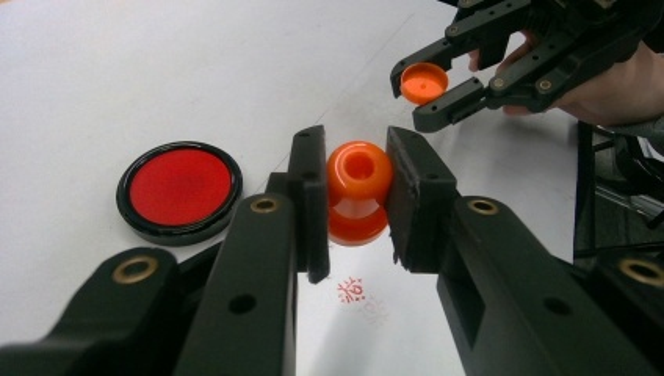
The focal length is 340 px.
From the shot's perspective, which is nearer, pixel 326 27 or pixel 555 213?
pixel 555 213

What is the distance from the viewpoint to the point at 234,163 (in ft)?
0.694

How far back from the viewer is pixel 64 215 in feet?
0.618

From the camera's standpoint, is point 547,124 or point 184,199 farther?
point 547,124

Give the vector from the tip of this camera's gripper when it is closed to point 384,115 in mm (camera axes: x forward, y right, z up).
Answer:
(174, 39, 56)

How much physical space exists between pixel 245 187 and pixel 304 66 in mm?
143

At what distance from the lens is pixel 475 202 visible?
7.6 centimetres

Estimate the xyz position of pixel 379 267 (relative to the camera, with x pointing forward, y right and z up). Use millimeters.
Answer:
(199, 28, -46)

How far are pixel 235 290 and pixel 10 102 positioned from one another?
11.06 inches

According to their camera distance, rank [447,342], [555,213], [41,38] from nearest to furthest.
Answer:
[447,342]
[555,213]
[41,38]

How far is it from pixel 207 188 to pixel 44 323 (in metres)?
0.096

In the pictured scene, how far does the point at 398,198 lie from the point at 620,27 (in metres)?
0.173

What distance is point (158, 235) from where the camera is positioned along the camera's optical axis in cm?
17.7

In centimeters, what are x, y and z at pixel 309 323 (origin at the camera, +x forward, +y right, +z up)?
(17.4, -1.2, -6.9)

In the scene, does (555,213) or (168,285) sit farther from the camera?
(555,213)

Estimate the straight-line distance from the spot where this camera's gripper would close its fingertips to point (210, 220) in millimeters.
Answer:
108

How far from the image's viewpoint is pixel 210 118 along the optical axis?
249 millimetres

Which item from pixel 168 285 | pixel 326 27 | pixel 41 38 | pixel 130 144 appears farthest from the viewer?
pixel 326 27

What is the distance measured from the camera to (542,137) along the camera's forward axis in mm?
300

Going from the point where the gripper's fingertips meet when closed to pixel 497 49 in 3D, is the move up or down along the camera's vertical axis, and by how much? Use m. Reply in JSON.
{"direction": "up", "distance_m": 0.088}

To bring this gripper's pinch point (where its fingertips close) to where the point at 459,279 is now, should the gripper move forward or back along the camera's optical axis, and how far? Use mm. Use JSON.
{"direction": "back", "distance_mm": 31}

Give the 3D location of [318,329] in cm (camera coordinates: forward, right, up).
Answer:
(17.3, -0.7, -7.2)

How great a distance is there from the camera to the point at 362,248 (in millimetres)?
204

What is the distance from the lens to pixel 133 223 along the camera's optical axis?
0.179 m

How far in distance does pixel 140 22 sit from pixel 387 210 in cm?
32.2

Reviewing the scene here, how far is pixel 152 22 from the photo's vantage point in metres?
0.310
